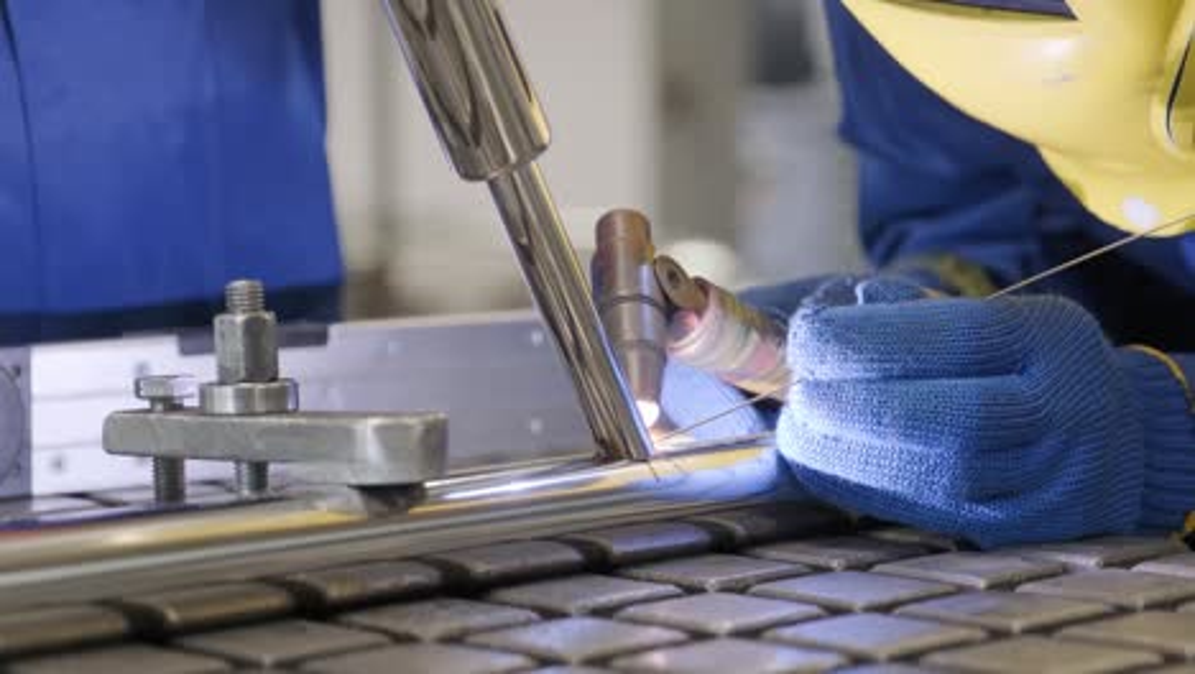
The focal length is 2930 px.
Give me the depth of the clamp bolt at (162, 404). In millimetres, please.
Around 1338 millimetres.

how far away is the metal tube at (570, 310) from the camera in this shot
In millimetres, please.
Around 1347 millimetres.

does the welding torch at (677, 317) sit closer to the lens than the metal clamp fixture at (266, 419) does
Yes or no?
No.

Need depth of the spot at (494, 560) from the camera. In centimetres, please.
Around 127.7 centimetres.

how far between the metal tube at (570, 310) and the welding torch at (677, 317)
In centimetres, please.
Around 15.2 centimetres.

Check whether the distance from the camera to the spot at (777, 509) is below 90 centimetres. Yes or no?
No.

